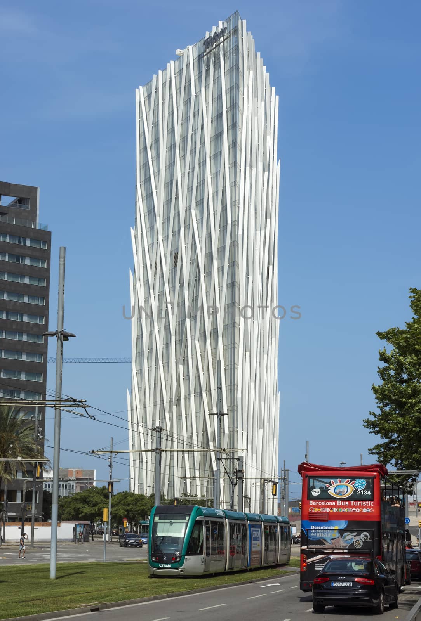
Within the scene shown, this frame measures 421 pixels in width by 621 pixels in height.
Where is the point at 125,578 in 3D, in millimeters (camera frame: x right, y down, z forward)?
(-3492, 11021, 32562)

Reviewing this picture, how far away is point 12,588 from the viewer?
26109 millimetres

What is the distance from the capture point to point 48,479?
255 ft

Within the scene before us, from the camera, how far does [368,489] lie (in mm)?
24703

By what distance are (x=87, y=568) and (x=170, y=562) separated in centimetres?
942

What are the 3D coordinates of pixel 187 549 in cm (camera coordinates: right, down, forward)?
(-98, 993, 3291)

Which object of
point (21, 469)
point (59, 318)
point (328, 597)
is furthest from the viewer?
point (21, 469)

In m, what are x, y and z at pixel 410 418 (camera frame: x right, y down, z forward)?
(7.87, 4.27, 31.09)

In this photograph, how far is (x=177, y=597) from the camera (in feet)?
84.0

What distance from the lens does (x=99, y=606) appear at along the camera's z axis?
2119cm

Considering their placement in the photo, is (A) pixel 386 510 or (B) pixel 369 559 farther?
(A) pixel 386 510

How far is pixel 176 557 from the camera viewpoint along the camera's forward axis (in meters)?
32.8

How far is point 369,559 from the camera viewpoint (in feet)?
69.0

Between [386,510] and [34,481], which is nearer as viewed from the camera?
[386,510]

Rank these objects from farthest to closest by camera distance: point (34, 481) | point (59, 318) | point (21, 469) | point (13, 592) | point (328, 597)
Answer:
point (21, 469), point (34, 481), point (59, 318), point (13, 592), point (328, 597)

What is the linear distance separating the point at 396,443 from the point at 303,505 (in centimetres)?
1380

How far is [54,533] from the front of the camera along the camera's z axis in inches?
1227

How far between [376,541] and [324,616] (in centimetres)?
468

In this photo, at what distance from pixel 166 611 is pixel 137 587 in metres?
6.89

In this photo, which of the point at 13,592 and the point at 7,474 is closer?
the point at 13,592

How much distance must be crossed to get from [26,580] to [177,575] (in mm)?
6881

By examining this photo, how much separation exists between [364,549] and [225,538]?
13.9 m

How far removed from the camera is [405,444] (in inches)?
1287
